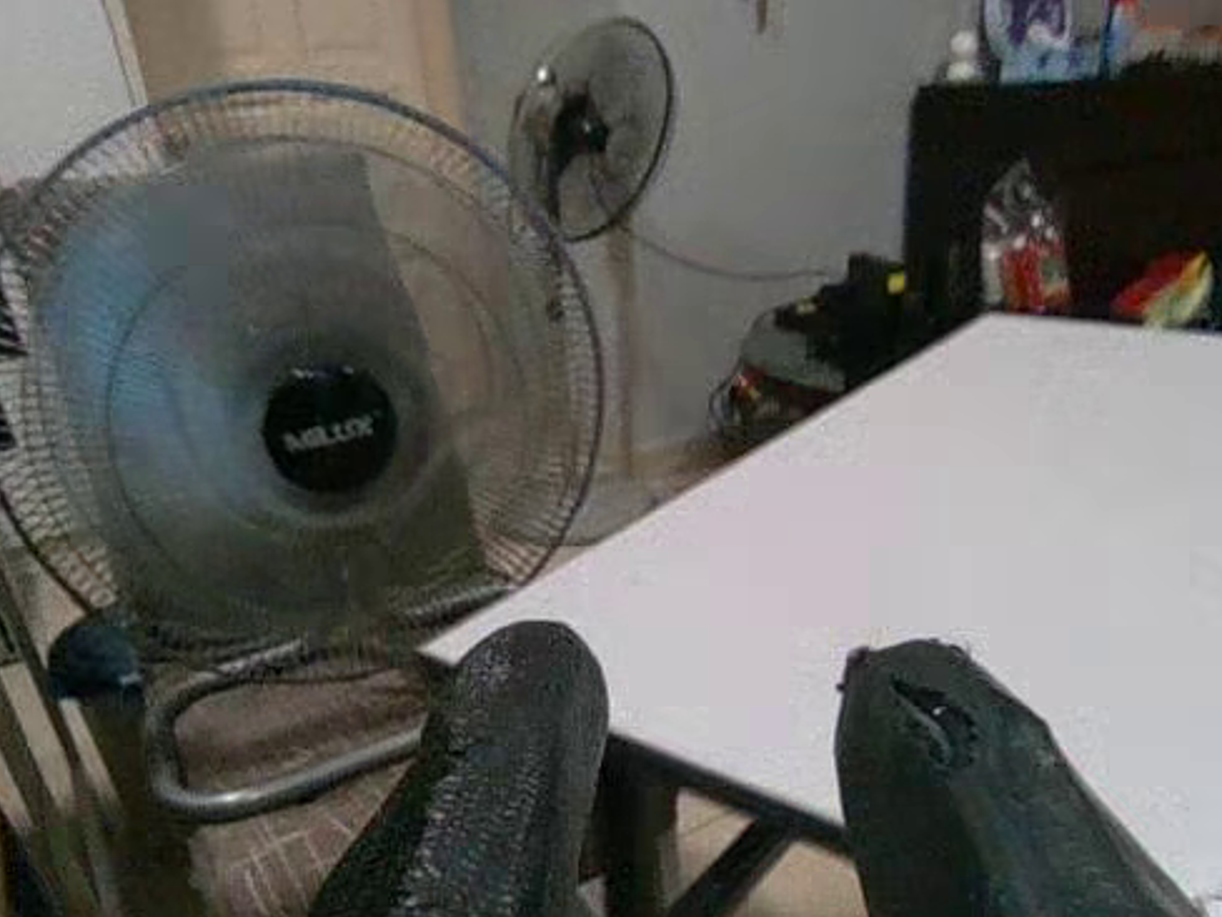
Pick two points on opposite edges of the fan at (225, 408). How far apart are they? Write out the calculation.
Actual size: about 43.7 cm
Edge pixels: (23, 535), (539, 213)
Apparent size = sqrt((539 - 23)^2 + (535 - 213)^2) = 608 px
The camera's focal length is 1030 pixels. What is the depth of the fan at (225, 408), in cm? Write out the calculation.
Distance from the camera = focal length * actual size / apparent size = 1030 * 43.7 / 608 = 74.0 cm
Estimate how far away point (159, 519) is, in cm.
74.9
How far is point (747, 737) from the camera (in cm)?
38.4
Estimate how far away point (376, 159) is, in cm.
73.4
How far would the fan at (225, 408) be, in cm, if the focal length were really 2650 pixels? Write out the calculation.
Distance from the camera = focal length * actual size / apparent size = 2650 * 43.7 / 608 = 190.5 cm
